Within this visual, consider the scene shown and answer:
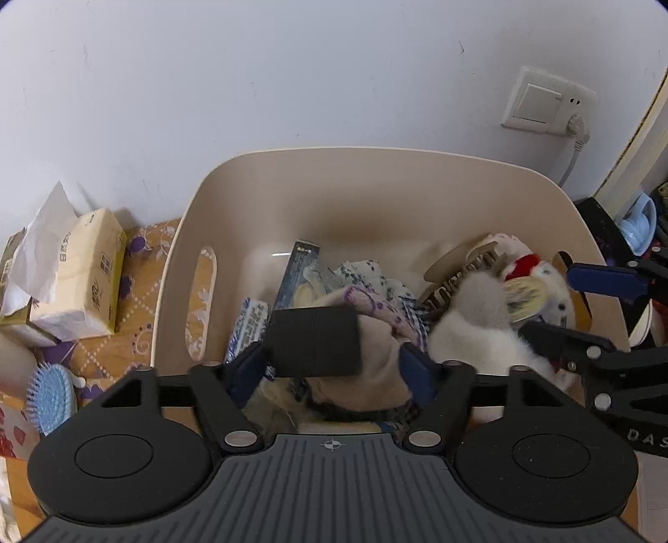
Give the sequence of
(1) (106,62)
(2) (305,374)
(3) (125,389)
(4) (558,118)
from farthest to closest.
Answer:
(4) (558,118), (1) (106,62), (2) (305,374), (3) (125,389)

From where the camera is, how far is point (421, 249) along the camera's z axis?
0.298 meters

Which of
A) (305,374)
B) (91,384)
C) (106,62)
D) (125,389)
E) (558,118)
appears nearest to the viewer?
(125,389)

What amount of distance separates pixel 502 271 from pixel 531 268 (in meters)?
0.026

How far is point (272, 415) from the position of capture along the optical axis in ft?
0.550

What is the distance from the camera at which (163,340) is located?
0.140 m

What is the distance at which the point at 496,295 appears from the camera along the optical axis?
0.509 ft

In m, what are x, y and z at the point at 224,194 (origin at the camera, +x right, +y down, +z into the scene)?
(-0.080, -0.059, 0.215)

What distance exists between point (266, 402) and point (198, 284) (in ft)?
0.360

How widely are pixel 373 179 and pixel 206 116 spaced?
0.161 metres

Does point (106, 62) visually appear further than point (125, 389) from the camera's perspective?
Yes

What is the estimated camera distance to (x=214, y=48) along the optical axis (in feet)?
0.609

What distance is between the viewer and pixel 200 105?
22.6 centimetres

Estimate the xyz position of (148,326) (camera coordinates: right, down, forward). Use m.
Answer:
(-0.177, 0.050, 0.260)

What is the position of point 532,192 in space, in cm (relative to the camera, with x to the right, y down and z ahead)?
(17.6, -7.2, 22.8)

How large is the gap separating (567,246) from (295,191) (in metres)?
0.235

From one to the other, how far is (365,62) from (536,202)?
0.642ft

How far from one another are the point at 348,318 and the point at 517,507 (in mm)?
105

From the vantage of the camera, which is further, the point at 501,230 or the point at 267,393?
the point at 501,230

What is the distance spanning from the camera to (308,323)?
136 millimetres

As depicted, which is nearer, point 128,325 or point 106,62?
point 106,62

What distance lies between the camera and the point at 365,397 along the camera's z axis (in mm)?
158

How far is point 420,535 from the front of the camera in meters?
0.036
